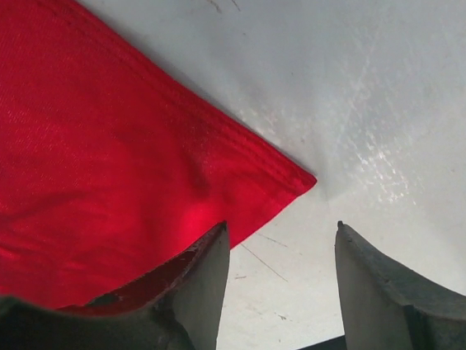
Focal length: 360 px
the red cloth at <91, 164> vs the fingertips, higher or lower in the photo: higher
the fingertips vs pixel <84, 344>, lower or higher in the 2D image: higher
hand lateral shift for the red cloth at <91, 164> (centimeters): left 7
